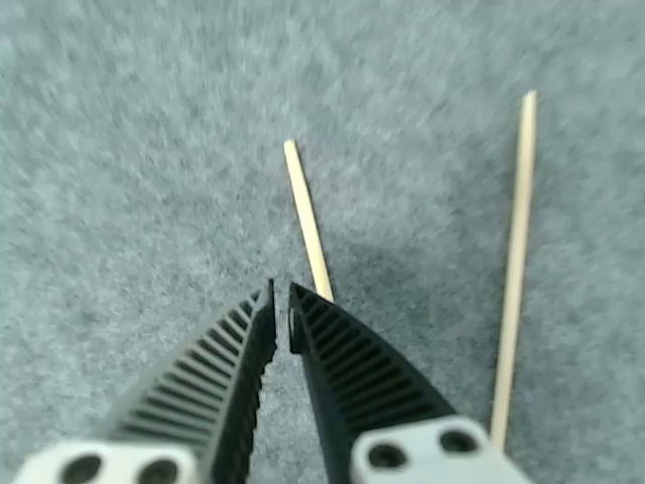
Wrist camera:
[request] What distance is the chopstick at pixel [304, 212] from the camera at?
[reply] approx. 7.3 inches
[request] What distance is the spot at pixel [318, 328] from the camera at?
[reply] approx. 4.5 inches
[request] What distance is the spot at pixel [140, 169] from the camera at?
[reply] approx. 7.1 inches
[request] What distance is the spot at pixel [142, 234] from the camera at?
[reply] approx. 7.2 inches
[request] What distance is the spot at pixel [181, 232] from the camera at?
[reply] approx. 7.2 inches
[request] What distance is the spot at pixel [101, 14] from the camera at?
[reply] approx. 7.0 inches
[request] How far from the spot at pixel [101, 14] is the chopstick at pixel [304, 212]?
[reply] approx. 4.4 inches
